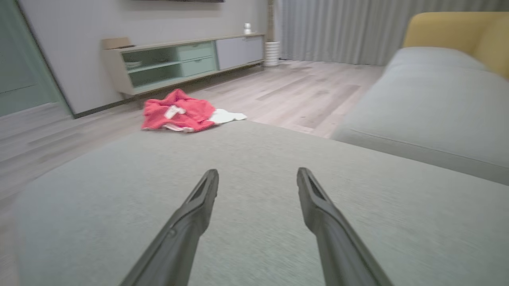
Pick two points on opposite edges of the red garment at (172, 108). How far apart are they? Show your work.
Physical size ~ 18.8 cm
Edge pixels: (144, 107), (214, 111)
Size in the image = sqrt((214 - 144)**2 + (111 - 107)**2) = 70 px
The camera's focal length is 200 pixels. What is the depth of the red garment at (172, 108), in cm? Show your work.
Distance from the camera = focal length * physical size / size in the image = 200 * 18.8 / 70 = 53.7 cm
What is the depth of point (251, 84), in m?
2.320
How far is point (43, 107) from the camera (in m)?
2.133
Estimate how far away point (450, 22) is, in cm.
175.7
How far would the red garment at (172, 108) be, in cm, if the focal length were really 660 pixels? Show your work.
Distance from the camera = focal length * physical size / size in the image = 660 * 18.8 / 70 = 177.3 cm
